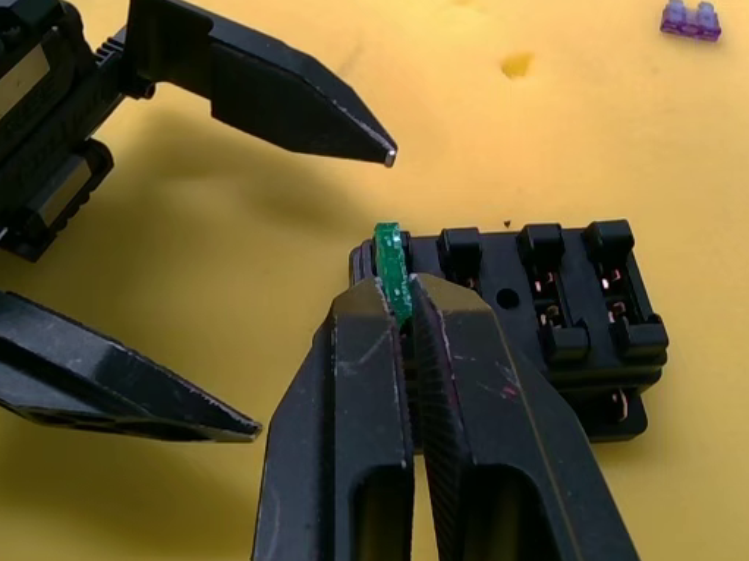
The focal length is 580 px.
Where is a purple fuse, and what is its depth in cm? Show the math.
Position in the image: (696, 24)
Edges: (663, 13), (719, 23)
Span in the image = √((719 − 663)² + (23 − 13)²) = 57 px
Actual span ≈ 1.9 cm
Distance from the camera = focal length × actual span ÷ span in the image = 580 × 1.9 ÷ 57 = 19.3 cm
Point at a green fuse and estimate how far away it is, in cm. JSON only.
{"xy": [392, 259], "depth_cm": 12.3}
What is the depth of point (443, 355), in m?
0.074
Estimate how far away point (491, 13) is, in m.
0.205
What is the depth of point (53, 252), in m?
0.159
